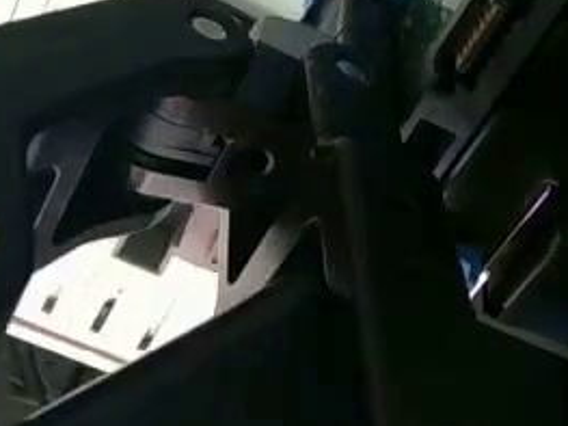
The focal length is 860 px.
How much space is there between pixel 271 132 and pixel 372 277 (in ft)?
0.121

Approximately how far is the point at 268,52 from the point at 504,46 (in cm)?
3.4

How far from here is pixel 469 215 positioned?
0.419ft

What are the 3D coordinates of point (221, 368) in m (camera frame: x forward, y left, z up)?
(0.073, 0.005, -0.013)

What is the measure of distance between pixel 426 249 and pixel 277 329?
0.018 metres

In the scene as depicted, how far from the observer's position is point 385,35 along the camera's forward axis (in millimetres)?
141

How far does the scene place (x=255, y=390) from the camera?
7.3 cm

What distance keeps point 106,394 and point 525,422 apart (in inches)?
1.47

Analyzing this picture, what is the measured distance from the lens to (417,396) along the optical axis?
0.071m

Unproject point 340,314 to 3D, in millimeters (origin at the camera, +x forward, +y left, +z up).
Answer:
(82, -5, -9)

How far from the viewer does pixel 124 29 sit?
4.02 inches

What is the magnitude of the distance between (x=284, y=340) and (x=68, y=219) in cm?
3.7

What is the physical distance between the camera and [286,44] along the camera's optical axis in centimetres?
11.8

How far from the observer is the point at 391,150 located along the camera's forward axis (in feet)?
0.324

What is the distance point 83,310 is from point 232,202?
611mm

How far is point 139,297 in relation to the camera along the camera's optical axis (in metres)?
0.684

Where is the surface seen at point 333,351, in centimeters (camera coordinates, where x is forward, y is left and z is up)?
(7.9, -0.5, -1.2)

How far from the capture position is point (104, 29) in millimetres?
101
